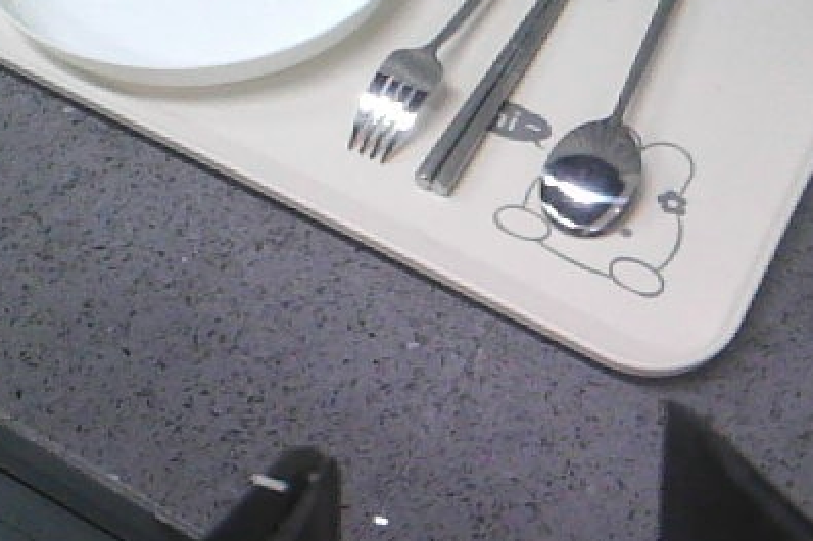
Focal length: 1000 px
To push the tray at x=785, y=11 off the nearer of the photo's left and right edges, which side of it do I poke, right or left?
left
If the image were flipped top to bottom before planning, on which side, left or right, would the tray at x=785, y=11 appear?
right
